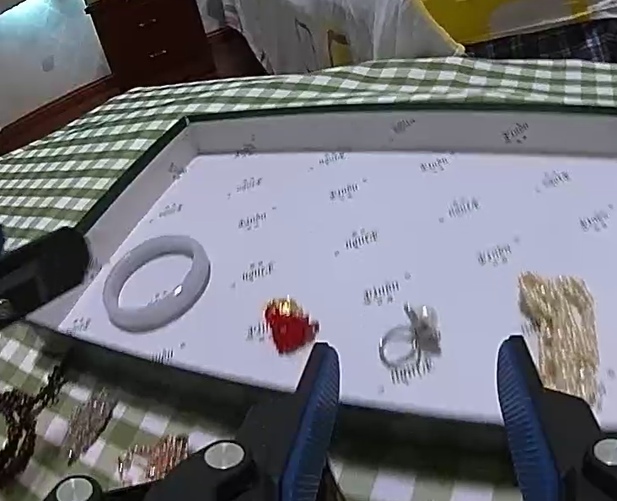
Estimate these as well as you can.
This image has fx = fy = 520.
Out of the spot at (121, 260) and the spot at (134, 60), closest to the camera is the spot at (121, 260).
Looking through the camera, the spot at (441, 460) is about 18 cm away.
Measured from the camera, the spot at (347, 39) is 65 cm away.
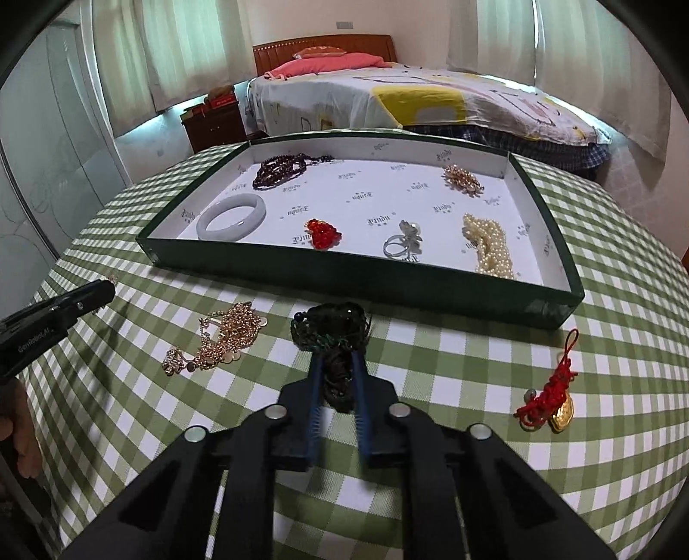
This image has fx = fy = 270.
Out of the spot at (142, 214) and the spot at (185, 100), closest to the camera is the spot at (142, 214).
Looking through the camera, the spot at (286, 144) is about 29 cm away.
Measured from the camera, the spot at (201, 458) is 5 cm away.
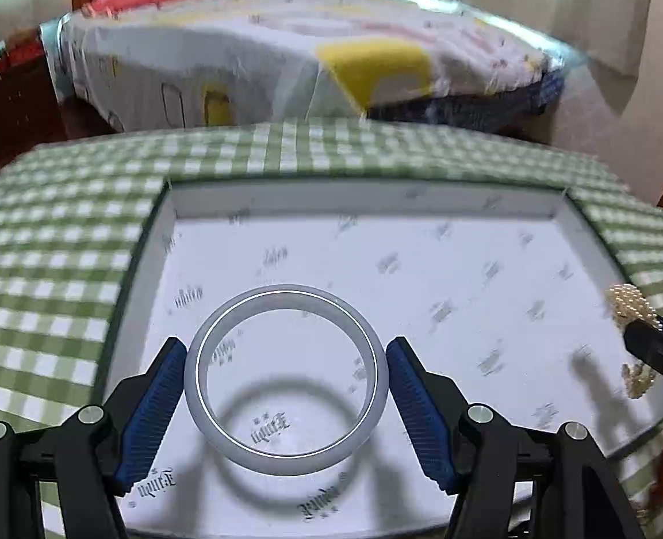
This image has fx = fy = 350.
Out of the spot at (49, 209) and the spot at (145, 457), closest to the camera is the spot at (145, 457).
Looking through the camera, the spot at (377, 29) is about 53 cm away.
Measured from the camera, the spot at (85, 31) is 91 cm away.
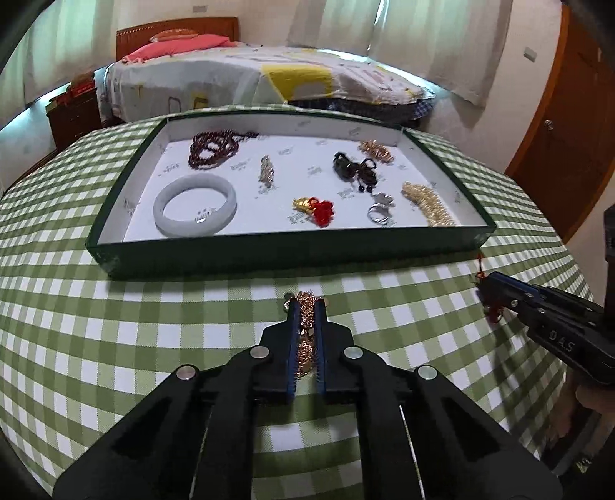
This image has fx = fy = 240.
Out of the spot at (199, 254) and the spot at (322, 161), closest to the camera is the spot at (199, 254).
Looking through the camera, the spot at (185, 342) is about 11 cm away.
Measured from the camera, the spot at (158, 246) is 11 cm away.
